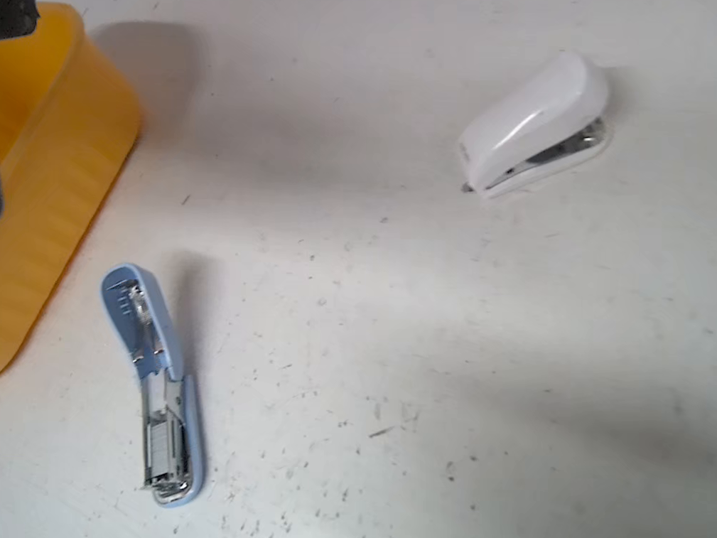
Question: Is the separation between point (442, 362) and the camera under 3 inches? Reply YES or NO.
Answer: NO

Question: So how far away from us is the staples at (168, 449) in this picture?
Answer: ~8.5 inches

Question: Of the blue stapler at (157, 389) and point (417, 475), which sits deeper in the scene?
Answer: the blue stapler at (157, 389)

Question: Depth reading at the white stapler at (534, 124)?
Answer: ~7.4 inches

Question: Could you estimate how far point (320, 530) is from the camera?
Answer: ~7.5 inches

